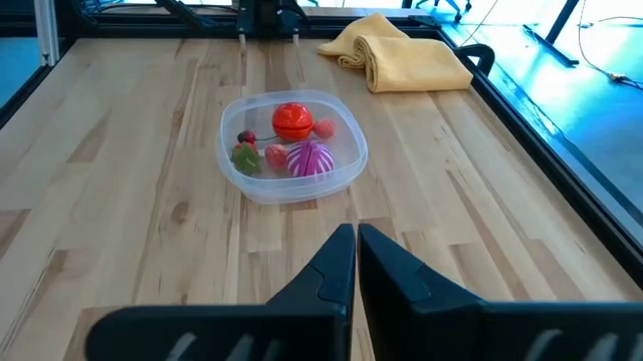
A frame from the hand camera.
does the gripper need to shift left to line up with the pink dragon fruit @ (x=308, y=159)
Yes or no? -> Yes
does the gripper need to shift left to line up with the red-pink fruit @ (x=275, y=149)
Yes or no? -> Yes
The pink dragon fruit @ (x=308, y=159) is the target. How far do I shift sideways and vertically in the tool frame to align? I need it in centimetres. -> 3.3 centimetres left; 5.3 centimetres down
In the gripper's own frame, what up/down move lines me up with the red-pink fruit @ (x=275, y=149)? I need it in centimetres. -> 4.8 centimetres down
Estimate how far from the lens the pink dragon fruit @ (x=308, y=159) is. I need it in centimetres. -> Approx. 37.9 centimetres
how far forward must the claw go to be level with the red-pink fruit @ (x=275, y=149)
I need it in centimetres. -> Approx. 29.4 centimetres
